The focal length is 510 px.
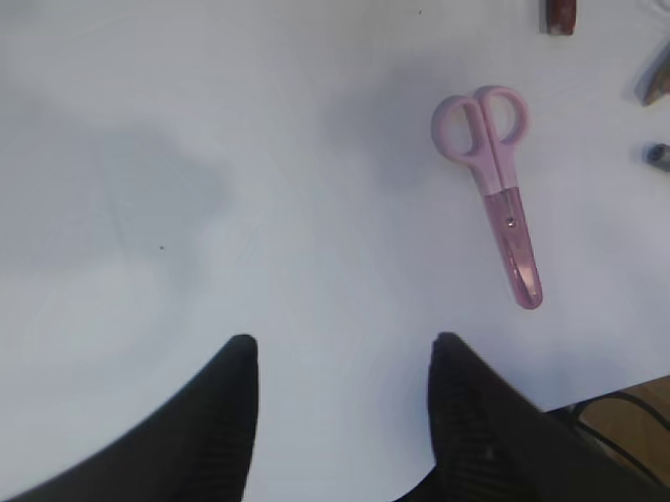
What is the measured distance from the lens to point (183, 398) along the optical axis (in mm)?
88

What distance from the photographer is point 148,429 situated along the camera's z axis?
0.259ft

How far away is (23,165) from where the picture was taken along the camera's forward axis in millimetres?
236

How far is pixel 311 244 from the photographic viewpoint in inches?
10.43

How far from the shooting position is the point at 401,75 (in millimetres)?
269

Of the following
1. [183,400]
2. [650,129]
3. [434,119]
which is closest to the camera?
[183,400]

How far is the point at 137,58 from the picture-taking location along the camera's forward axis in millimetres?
243

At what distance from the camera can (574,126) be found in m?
0.291

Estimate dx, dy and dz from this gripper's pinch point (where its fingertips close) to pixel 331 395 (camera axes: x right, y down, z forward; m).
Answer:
(-0.004, 0.054, 0.152)

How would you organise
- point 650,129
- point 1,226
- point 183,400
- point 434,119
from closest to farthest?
1. point 183,400
2. point 1,226
3. point 434,119
4. point 650,129

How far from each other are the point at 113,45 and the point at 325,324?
16.9 centimetres

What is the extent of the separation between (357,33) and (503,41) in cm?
8.1

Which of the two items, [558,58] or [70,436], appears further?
[558,58]

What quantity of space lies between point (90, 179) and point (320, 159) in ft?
0.359

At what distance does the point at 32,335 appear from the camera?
24.1 centimetres

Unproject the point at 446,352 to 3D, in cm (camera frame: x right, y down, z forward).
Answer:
(2.3, 2.5, 10.7)

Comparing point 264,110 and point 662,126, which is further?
point 662,126

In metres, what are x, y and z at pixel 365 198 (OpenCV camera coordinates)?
(0.016, -0.019, 0.269)

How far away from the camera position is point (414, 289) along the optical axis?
27.8 centimetres

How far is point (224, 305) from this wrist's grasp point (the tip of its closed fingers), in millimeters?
149

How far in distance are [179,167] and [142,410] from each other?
0.393 feet

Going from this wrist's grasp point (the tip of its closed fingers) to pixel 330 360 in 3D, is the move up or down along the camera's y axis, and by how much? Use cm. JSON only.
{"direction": "down", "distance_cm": 3.5}

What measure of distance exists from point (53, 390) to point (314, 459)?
13.3cm

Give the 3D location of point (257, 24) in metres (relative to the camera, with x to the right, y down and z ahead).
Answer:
(-0.038, -0.102, 0.253)

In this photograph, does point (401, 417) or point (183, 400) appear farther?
point (401, 417)

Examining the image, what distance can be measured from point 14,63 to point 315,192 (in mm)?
148

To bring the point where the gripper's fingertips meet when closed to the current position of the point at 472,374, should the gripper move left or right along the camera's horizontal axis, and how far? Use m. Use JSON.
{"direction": "right", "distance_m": 0.023}
